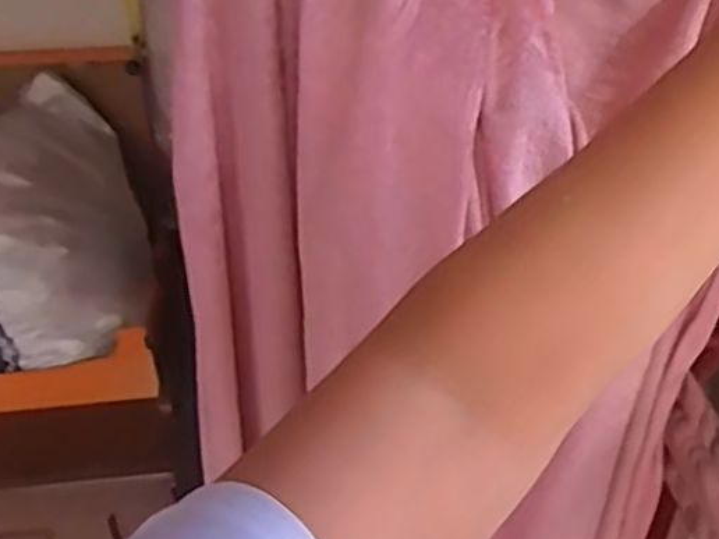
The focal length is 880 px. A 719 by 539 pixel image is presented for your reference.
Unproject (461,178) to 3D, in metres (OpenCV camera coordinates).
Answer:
(0.046, -0.041, 0.395)

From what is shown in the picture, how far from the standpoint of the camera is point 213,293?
0.465 metres

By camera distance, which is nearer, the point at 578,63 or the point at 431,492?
the point at 431,492

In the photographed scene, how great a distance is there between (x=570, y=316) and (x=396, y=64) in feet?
0.473

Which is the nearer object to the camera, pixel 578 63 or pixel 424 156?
pixel 424 156

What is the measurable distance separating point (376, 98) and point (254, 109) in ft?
0.237

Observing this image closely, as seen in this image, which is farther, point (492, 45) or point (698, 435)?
point (698, 435)

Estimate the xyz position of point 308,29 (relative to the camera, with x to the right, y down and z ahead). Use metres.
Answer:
(-0.022, -0.103, 0.384)

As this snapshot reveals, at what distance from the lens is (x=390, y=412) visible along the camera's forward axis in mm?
287

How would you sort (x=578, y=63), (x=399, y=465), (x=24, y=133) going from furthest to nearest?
(x=24, y=133), (x=578, y=63), (x=399, y=465)

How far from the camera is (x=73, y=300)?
0.977 meters

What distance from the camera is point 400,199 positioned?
39.9 cm

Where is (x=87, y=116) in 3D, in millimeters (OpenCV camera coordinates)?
(-329, -185, 1086)

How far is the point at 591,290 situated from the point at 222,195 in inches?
8.52

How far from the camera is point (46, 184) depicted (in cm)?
93.9

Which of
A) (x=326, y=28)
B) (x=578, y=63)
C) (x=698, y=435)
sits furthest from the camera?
(x=698, y=435)

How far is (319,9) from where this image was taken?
14.86 inches

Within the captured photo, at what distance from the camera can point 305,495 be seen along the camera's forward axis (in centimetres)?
27.7

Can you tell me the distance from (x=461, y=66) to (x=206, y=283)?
0.177 meters

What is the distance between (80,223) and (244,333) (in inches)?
21.16

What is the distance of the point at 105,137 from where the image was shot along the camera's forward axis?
105.2cm

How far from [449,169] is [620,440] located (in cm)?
25.7

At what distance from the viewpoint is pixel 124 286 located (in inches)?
38.87
